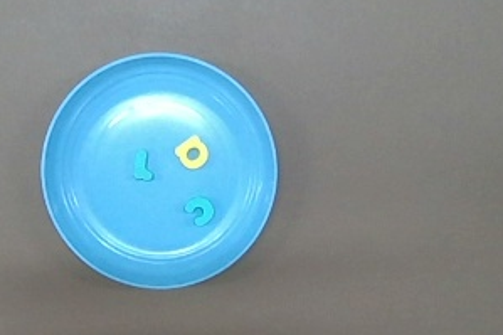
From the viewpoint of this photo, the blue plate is five hundred sixty-one millimetres away.
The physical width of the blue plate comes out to one hundred ninety-eight millimetres.
